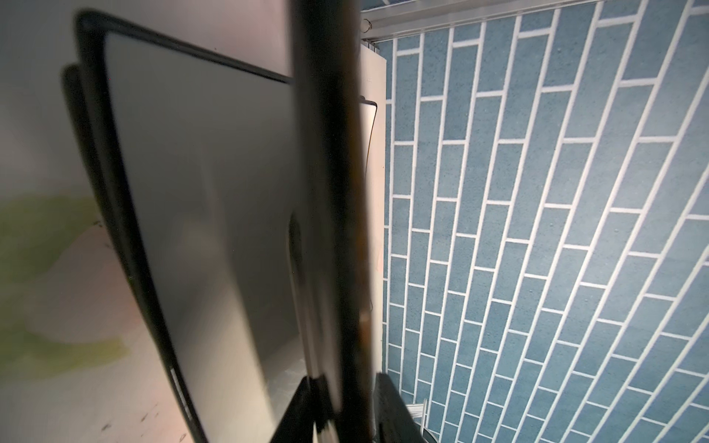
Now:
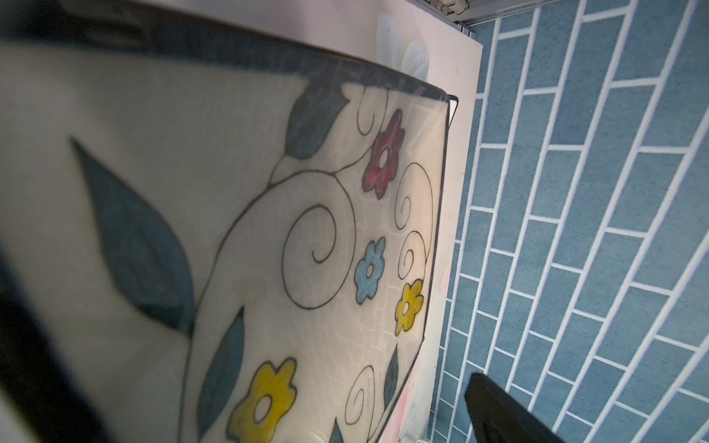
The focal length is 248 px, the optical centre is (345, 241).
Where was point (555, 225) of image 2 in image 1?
[455, 203]
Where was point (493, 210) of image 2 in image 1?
[410, 197]
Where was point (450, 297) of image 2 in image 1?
[386, 277]
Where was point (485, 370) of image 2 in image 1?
[421, 332]
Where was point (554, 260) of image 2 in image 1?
[457, 231]
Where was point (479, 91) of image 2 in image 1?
[387, 97]
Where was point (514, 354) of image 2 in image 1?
[440, 313]
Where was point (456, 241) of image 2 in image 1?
[385, 227]
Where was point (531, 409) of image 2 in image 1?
[457, 354]
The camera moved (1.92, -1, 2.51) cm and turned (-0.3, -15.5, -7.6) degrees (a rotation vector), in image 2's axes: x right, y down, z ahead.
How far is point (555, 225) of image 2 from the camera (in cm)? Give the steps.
Same point in image 1: (455, 203)
Lens distortion: small
Corrected for the turn = (455, 203) rotated by (0.3, 15.5, 7.6) degrees = (554, 217)
Shift in y = 217 - 225 = -8 px, too small to triangulate
Estimated depth ≈ 35.4 cm
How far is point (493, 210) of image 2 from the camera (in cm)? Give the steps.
Same point in image 1: (410, 197)
Lens distortion: small
Corrected for the turn = (410, 197) rotated by (0.3, 15.5, 7.6) degrees = (496, 205)
Shift in y = 205 - 210 = -5 px, too small to triangulate
Estimated depth ≈ 39.8 cm
